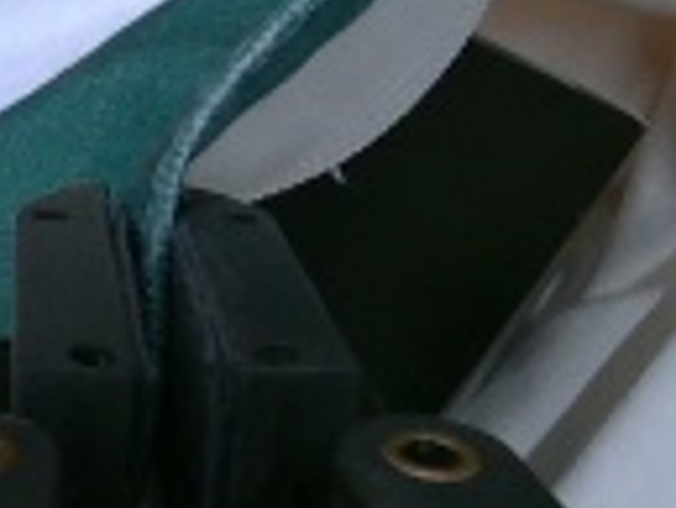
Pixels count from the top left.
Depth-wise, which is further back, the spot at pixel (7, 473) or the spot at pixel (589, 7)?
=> the spot at pixel (589, 7)
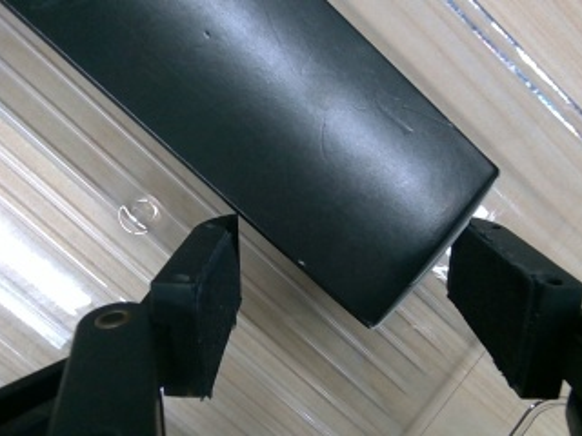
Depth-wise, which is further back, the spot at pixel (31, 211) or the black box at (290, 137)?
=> the spot at pixel (31, 211)
